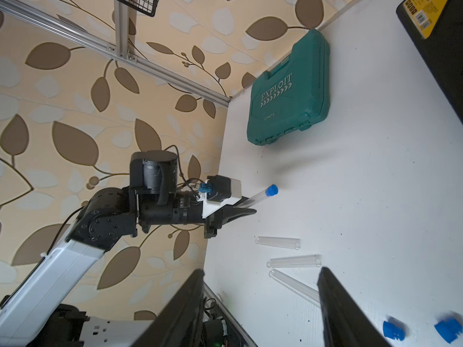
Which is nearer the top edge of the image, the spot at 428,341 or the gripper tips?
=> the gripper tips
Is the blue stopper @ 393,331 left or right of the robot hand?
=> right
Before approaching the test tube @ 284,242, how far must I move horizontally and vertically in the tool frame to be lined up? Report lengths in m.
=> right: 0.058 m; down: 0.239 m
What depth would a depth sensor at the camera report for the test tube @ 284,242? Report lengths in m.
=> 0.431 m
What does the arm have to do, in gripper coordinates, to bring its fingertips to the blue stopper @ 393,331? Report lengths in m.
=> right: 0.170 m; down: 0.190 m; forward: 0.072 m
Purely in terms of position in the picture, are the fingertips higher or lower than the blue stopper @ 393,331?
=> higher
